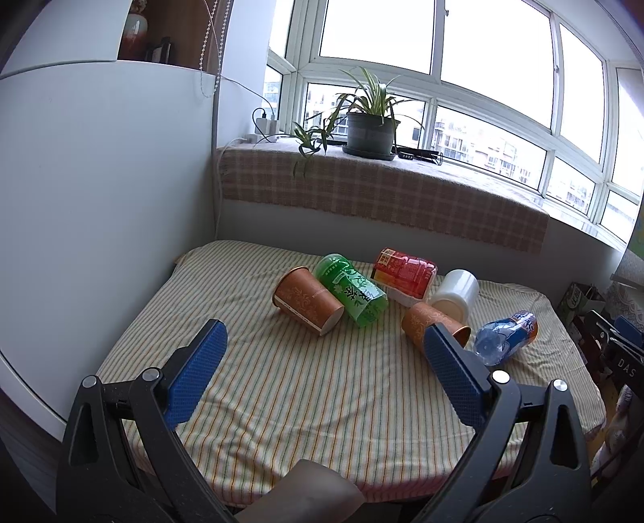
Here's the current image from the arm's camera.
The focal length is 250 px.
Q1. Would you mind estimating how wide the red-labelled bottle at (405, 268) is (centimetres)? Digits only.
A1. 5.9

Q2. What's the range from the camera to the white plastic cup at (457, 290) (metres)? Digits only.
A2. 0.334

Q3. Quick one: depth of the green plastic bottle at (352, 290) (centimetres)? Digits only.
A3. 34.2

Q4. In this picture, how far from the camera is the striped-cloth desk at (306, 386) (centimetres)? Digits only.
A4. 25.6

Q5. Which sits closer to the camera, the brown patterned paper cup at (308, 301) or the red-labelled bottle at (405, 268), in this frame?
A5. brown patterned paper cup

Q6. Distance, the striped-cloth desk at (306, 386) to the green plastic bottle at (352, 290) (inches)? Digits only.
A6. 5.8

